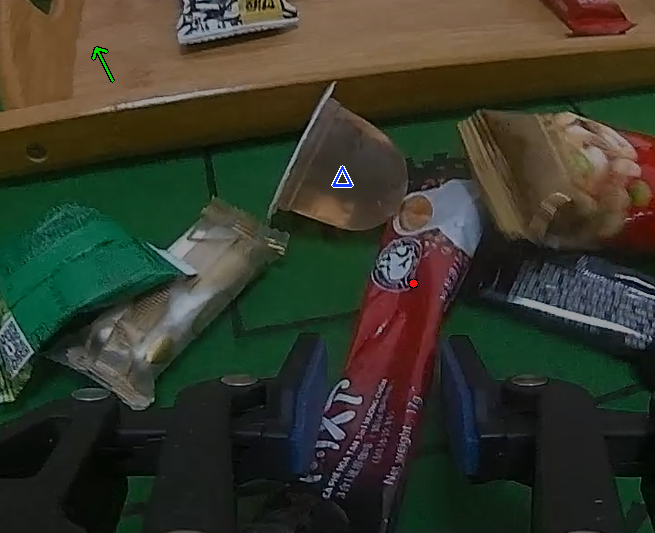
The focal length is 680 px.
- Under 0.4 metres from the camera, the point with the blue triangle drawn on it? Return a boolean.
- True
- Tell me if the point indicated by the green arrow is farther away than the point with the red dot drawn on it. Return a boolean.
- True
